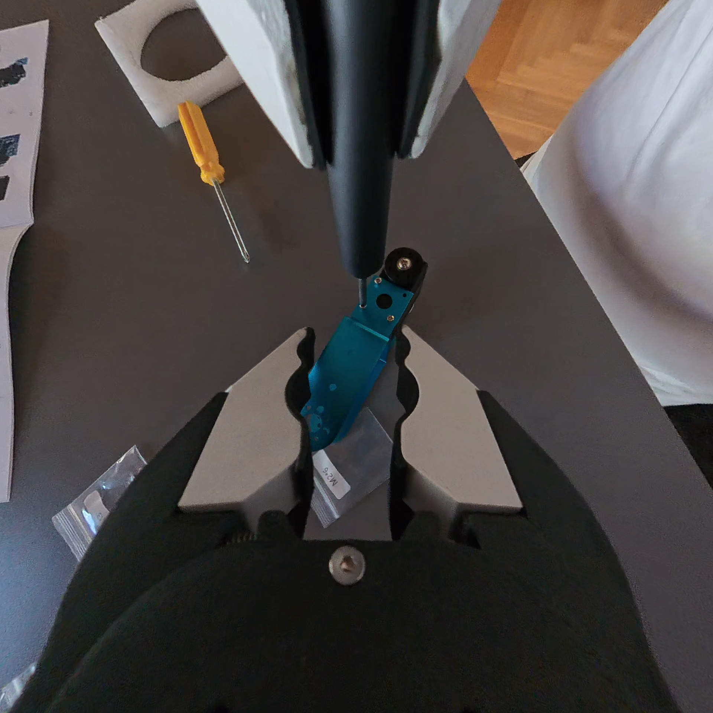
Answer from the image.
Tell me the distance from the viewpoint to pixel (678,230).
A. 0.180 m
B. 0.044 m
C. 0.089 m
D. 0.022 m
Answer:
A. 0.180 m
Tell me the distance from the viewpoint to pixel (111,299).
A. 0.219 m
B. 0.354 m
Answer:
A. 0.219 m
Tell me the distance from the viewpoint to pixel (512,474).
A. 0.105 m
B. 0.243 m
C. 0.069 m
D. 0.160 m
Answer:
C. 0.069 m
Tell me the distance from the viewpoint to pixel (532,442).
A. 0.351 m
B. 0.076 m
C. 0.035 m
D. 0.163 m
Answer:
B. 0.076 m
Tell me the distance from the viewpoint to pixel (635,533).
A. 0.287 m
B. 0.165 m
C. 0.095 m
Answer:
B. 0.165 m
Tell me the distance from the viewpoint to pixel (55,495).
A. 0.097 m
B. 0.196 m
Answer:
B. 0.196 m
